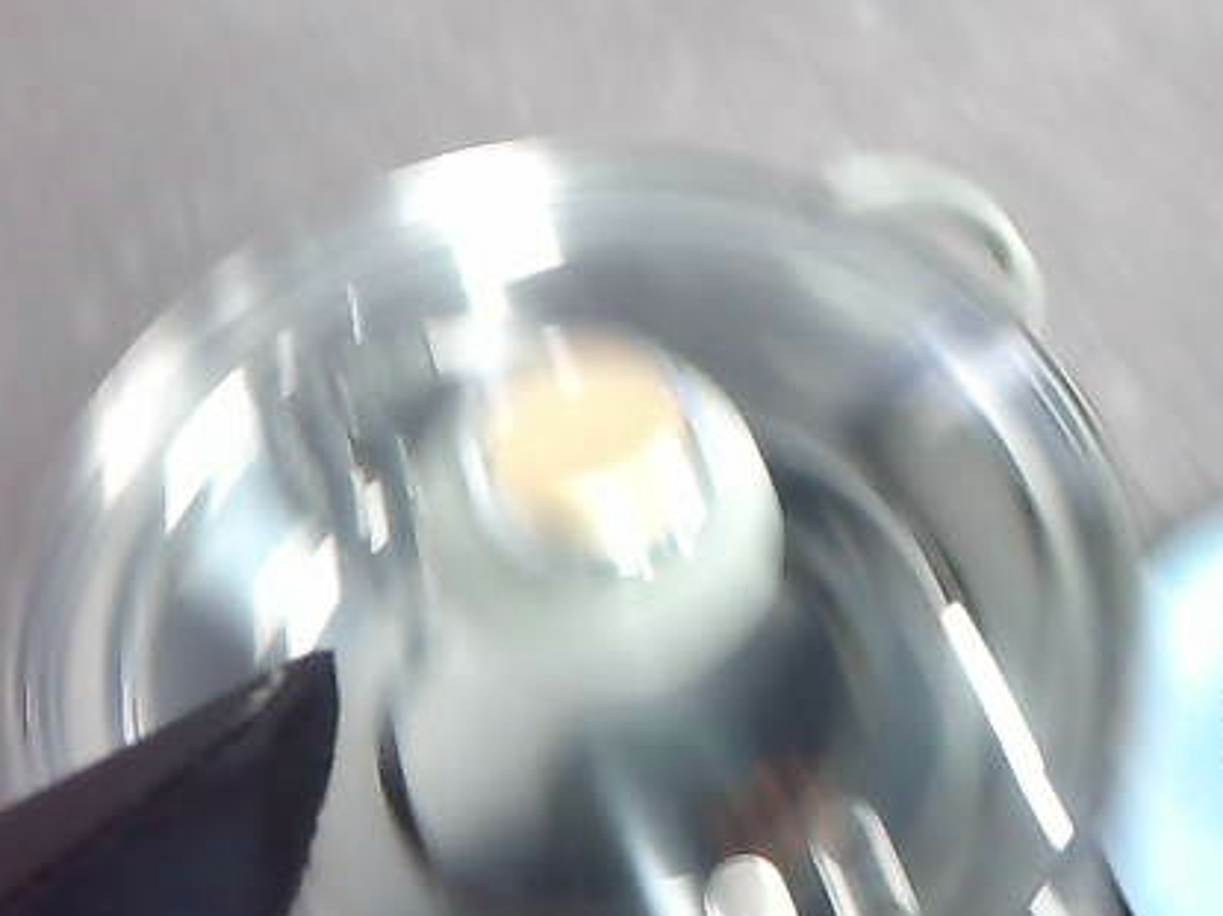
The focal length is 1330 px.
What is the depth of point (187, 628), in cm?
29.3
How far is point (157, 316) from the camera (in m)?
0.485
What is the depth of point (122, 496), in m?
0.298
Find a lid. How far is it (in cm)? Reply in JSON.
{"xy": [685, 502], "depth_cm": 25.0}
